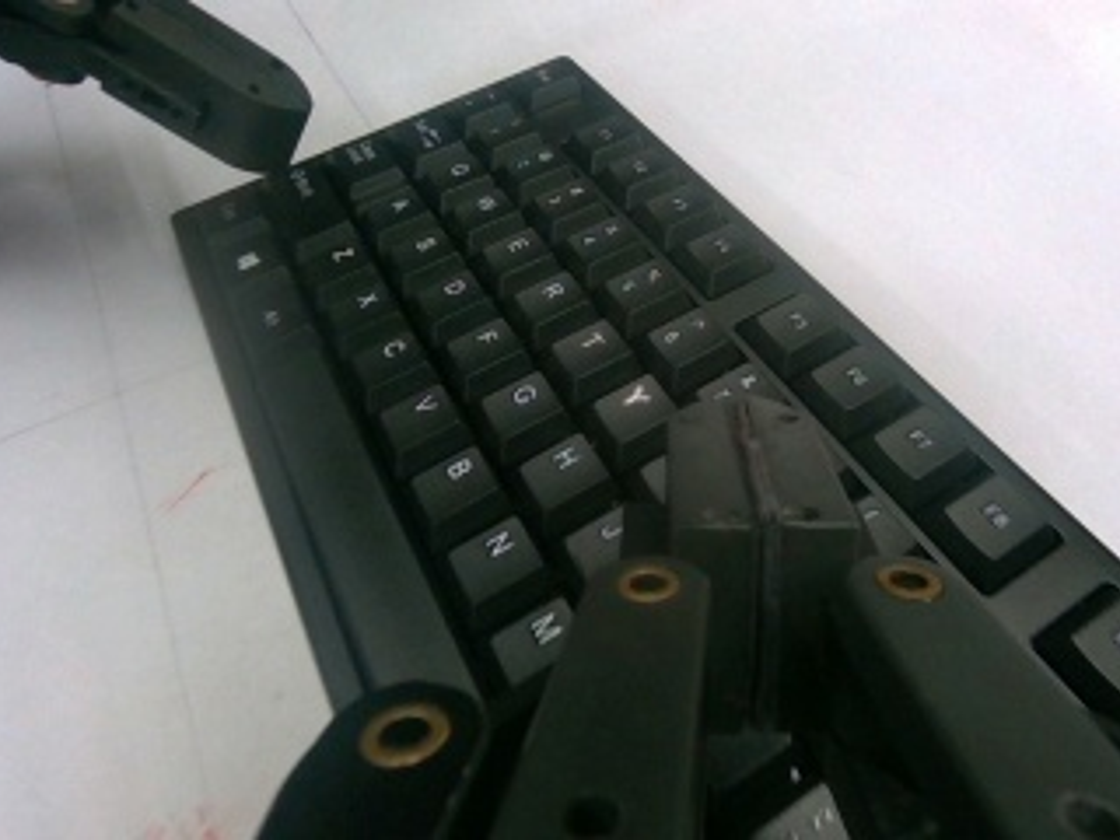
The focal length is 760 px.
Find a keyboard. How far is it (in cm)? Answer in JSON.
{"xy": [488, 288], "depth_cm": 18.4}
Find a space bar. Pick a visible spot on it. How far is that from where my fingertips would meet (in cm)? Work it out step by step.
Where the fingertips would meet: at (723, 463), depth ≈ 11.2 cm
Space bar: at (404, 649), depth ≈ 13.0 cm
Ahead = object depth − fingertip depth = 13.0 − 11.2 = 1.8 cm
Right of the fingertips ≈ -5.3 cm
Down from the fingertips ≈ 3.3 cm
Distance = √(ahead² + right² + down²) = √(1.8² + (-5.3)² + 3.3²) = 6.5 cm
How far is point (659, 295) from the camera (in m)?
0.17
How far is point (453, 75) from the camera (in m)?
0.27
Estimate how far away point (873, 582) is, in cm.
7.1
